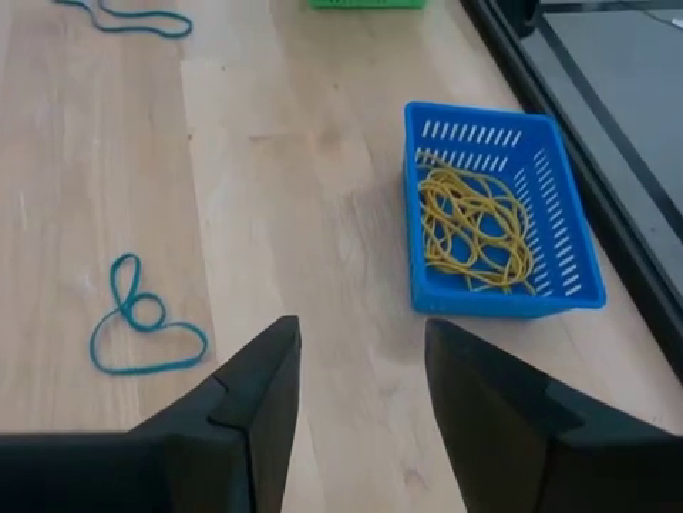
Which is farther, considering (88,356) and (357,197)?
(357,197)

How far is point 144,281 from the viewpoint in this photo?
0.297 meters

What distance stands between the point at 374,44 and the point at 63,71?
0.280m

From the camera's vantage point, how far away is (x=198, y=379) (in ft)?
0.895

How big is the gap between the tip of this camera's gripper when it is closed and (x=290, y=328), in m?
0.021

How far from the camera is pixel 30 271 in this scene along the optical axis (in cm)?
28.8

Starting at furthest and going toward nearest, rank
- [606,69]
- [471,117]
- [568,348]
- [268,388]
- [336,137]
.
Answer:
[606,69] → [336,137] → [471,117] → [568,348] → [268,388]

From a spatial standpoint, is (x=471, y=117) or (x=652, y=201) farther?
(x=652, y=201)

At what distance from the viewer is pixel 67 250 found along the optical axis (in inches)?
11.78

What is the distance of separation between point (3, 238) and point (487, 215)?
0.342m

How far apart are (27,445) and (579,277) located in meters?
0.312

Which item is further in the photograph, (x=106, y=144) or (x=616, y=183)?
(x=616, y=183)

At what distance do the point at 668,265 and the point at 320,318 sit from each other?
4.973 ft

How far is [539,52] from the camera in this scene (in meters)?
1.888

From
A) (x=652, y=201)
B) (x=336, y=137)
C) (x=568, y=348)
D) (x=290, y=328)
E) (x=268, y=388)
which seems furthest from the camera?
(x=652, y=201)

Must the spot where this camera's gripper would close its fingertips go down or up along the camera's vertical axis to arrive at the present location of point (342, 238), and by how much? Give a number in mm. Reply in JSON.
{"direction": "up", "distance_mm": 32}

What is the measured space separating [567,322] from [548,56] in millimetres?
1895

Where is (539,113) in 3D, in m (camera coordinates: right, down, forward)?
(0.174, -0.126, 0.413)

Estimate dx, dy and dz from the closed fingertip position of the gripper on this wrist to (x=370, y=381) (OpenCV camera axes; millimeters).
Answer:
(13, 59, 179)

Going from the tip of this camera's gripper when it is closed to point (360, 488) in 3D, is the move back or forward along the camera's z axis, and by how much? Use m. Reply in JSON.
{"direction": "forward", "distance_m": 0.149}

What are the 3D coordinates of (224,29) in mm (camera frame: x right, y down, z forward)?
(-111, -214, 429)

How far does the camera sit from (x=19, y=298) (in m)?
0.279

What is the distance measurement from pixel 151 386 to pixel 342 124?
25.2 cm

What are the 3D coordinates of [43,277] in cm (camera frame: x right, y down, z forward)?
(-19.3, 1.3, 28.8)

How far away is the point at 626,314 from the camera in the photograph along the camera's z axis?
0.341 meters

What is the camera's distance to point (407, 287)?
0.325 metres

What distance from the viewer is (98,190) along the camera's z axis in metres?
0.324
